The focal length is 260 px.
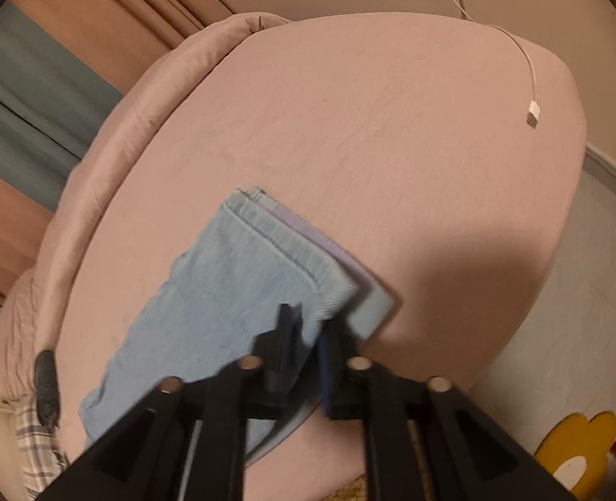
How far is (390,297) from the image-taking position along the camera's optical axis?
12.0 centimetres

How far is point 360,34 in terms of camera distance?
8.94 inches

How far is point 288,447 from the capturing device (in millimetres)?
118

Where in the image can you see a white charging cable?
(532, 76)

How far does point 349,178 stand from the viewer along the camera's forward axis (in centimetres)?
16.1

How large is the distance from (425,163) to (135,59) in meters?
1.344

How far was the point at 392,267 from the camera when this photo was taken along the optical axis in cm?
12.9

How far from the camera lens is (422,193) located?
133 millimetres

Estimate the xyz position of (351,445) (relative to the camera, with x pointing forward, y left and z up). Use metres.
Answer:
(0.103, -0.022, -0.097)

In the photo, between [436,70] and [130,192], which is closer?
[436,70]

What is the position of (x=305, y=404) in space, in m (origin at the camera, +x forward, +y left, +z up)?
(0.121, 0.001, -0.081)

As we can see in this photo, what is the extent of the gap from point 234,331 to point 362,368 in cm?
10.2

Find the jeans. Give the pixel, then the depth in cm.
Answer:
[229, 301], 16.6 cm

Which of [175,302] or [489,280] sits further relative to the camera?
[175,302]

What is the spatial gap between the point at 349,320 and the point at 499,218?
9.3cm

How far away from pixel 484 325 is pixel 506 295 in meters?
0.018

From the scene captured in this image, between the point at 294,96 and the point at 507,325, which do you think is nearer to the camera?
the point at 507,325

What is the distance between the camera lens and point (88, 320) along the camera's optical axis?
363 mm

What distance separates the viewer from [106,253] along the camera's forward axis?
1.271ft
